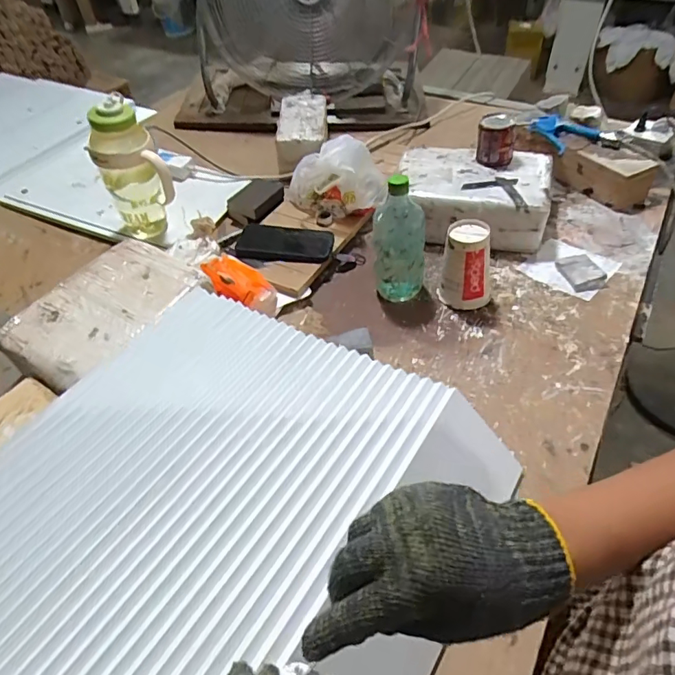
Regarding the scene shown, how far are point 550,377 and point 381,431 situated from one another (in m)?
0.28

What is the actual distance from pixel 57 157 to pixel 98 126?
43.9 cm

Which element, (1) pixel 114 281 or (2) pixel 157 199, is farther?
(2) pixel 157 199

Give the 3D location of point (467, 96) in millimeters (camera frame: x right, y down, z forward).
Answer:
(337, -627, 1301)

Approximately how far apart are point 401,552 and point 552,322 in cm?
59.0

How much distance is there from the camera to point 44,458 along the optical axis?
57.3 centimetres

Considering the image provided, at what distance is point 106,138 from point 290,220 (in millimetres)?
339

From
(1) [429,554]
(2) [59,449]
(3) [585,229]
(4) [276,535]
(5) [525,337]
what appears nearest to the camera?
(1) [429,554]

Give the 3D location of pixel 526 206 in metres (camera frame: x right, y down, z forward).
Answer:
(0.311, -0.216, 0.825)

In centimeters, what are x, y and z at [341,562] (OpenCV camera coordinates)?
(0.2, 13.0, 28.8)

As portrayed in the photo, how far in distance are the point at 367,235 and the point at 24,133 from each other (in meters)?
1.23

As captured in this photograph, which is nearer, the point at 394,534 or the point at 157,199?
the point at 394,534

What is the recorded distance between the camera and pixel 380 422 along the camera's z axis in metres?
0.56

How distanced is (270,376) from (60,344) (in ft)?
1.00

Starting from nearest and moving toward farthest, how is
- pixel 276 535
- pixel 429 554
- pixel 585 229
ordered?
1. pixel 429 554
2. pixel 276 535
3. pixel 585 229

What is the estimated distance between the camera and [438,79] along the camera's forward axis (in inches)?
95.19

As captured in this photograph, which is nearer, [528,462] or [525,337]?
[528,462]

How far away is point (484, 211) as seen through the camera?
0.83 meters

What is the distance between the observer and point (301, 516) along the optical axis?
1.672ft

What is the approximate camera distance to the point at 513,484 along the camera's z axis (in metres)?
0.59

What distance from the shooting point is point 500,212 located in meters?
0.83

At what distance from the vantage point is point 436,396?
1.867 ft

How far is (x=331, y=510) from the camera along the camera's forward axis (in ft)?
1.68
